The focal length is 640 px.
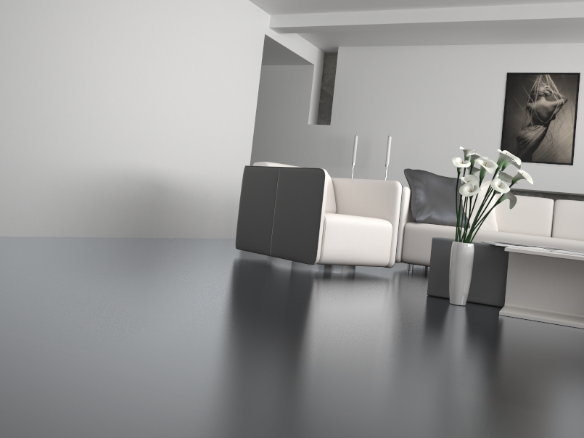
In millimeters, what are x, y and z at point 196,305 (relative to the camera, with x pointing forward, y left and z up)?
(2349, 346, -313)

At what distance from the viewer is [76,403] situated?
1169mm

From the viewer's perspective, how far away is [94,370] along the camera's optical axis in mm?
1388

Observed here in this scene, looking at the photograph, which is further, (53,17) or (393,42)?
(393,42)

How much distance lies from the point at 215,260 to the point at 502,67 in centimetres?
464

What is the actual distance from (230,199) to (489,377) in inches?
198

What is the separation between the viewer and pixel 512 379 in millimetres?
1772

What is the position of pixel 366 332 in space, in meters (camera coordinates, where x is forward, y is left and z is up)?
(2.21, -0.25, -0.38)

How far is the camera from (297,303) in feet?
8.82

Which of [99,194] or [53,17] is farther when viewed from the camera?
[99,194]

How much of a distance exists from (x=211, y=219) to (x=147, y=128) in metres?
1.37

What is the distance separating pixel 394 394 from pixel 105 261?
2.26 metres

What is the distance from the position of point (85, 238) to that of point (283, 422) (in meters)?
3.74

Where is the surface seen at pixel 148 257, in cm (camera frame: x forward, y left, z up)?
(383, 86, -23)

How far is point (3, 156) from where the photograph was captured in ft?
13.2

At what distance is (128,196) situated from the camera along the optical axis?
17.0 feet

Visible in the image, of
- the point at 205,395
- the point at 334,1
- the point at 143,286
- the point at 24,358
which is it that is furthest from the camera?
the point at 334,1

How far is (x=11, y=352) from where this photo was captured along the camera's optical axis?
1.44m

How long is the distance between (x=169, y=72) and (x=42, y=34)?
4.69 ft

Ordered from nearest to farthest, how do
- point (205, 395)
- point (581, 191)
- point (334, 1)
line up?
point (205, 395), point (334, 1), point (581, 191)

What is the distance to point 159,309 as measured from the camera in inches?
86.2

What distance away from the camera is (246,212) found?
4593mm

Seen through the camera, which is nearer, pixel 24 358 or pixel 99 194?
pixel 24 358
